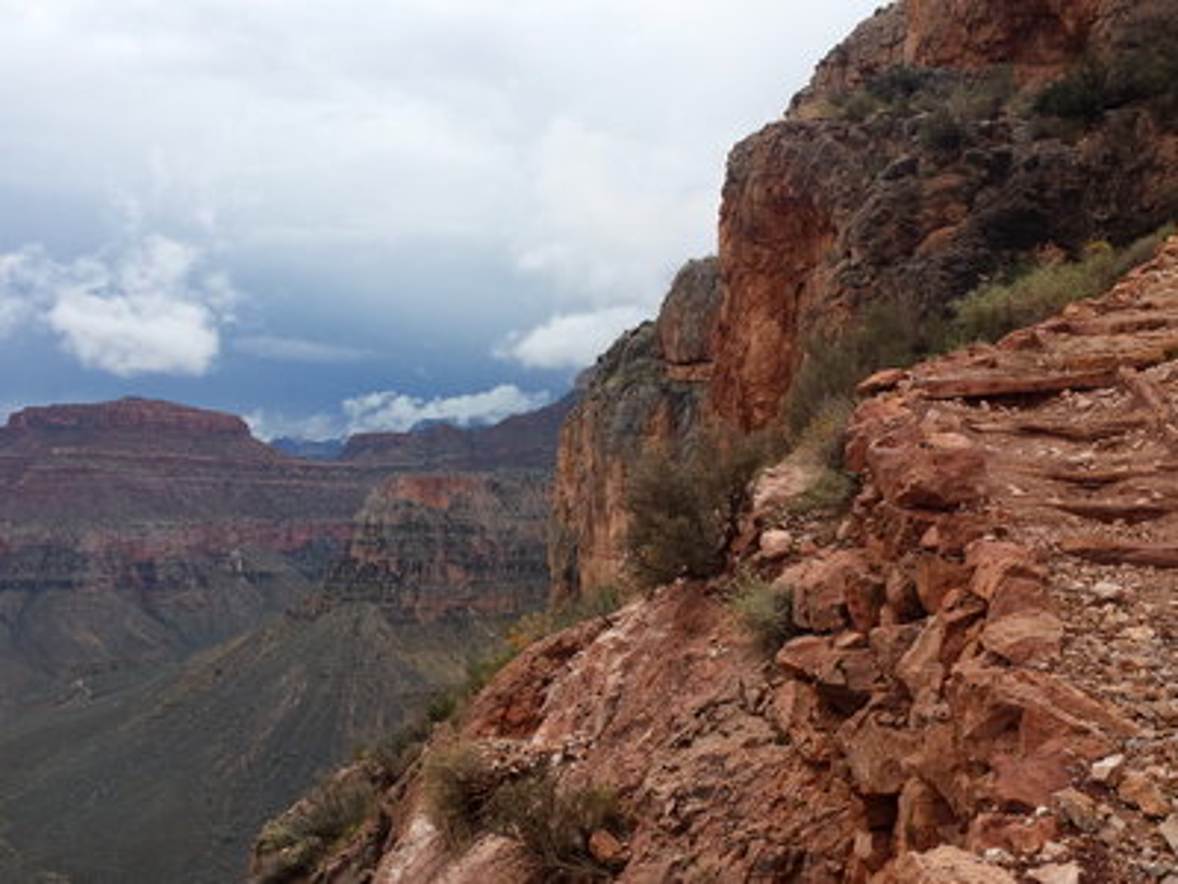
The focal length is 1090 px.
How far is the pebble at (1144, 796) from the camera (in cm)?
448.8
